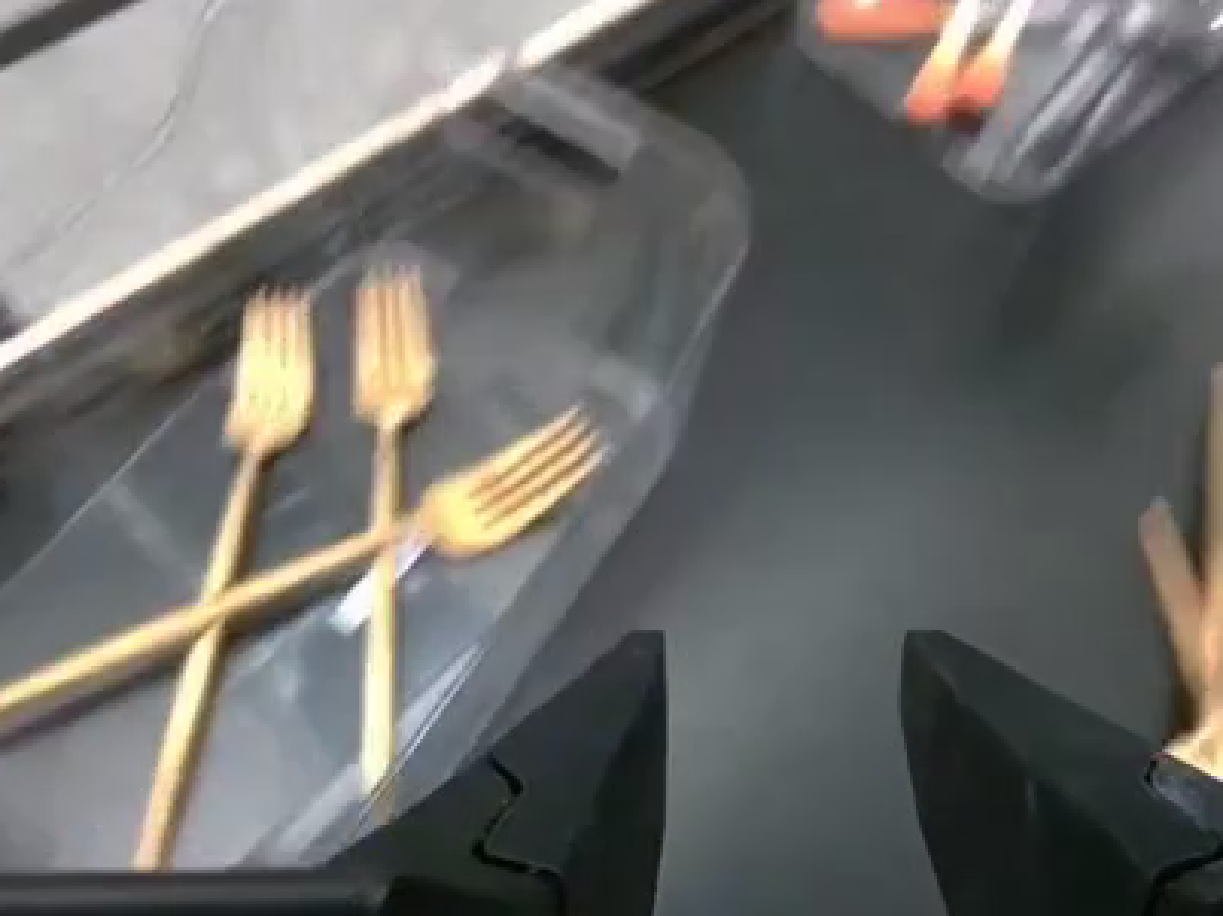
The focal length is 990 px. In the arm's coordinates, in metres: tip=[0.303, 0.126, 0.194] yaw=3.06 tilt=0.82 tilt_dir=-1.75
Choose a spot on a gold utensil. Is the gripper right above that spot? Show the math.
Gold utensil: at (494, 497)
Spot straight below the gripper: (668, 880)
Error right in the picture ≈ -0.059 m
Error up in the picture ≈ 0.117 m
Picture right, in the arm's axes = (cos(yaw), sin(yaw)) = (cos(3.06), sin(3.06)) = (-0.997, 0.082)
Picture up, in the arm's axes = (-sin(yaw), cos(yaw)) = (-0.082, -0.997)
Move = error right × picture right + error up × picture up = -0.059 × (-0.997, 0.082) + 0.117 × (-0.082, -0.997) = (0.049, -0.121) m
Target = tip + move = (0.303, 0.126) + (0.049, -0.121) = (0.352, 0.005) m
Length of the move = √(0.049² + (-0.121)²) = 0.131 m
Lined up (within 0.02 m)? 0.131 ≥ 0.02, so no
